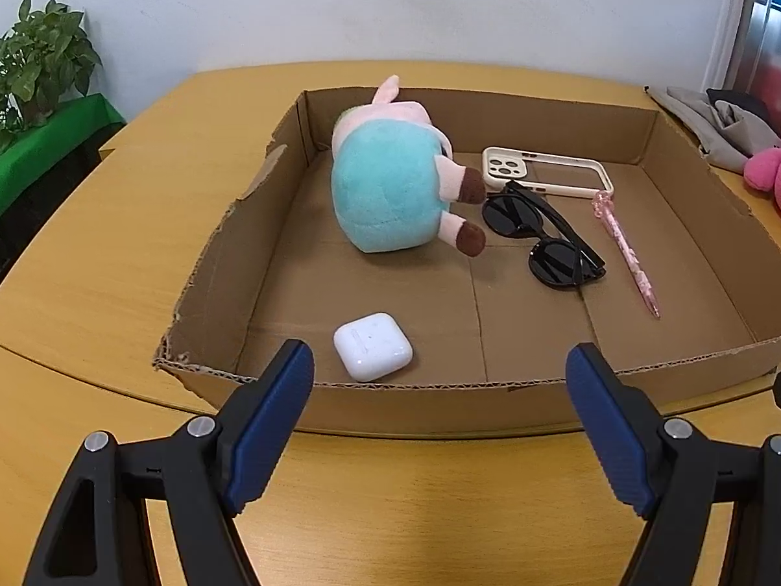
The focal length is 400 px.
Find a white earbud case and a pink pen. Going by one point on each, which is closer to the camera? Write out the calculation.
White earbud case: at (373, 346), depth ≈ 23.0 cm
Pink pen: at (628, 250), depth ≈ 32.7 cm
Comparison: 23.0 < 32.7
Answer: white earbud case
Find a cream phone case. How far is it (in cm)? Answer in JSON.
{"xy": [547, 170], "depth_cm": 44.1}
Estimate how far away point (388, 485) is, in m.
0.190
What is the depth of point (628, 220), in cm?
38.4
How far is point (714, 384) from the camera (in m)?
0.215
